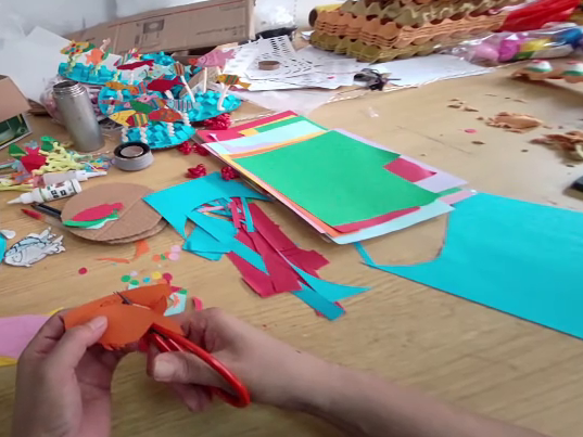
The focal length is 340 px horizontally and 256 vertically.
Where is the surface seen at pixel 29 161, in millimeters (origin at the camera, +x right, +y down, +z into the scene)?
(-414, -107, 460)

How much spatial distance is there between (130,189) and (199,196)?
107mm

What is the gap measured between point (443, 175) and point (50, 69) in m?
0.93

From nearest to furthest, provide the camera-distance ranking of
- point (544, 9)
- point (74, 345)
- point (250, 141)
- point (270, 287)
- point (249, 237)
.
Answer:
point (74, 345) → point (270, 287) → point (249, 237) → point (250, 141) → point (544, 9)

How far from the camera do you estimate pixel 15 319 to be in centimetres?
33.1

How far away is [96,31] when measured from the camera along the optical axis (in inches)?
28.81

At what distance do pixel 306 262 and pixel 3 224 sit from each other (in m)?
0.42

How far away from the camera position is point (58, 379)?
21.4 centimetres

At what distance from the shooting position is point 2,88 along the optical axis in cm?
45.1

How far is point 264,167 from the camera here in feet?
1.82

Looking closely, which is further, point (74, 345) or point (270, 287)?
point (270, 287)

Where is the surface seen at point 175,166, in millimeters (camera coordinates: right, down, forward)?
(-175, -105, 553)

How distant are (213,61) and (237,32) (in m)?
0.19

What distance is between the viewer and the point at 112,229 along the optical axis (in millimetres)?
419

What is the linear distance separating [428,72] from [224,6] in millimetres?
510

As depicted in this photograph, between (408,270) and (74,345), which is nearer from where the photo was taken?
(74,345)

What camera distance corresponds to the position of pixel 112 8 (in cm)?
74.5

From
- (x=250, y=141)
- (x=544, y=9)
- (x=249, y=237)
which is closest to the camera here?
(x=249, y=237)

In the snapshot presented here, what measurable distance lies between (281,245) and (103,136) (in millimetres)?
432

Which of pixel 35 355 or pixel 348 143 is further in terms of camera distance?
pixel 348 143

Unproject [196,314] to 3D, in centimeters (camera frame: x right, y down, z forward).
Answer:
(-7.3, 10.0, 29.5)

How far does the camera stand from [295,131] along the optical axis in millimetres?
658

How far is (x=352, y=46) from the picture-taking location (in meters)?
0.94
